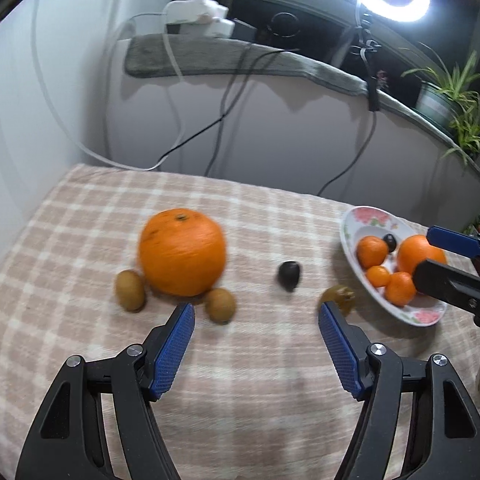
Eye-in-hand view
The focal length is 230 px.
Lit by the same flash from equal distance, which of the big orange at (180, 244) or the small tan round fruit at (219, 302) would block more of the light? The big orange.
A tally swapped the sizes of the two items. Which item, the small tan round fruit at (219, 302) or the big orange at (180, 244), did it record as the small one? The big orange.
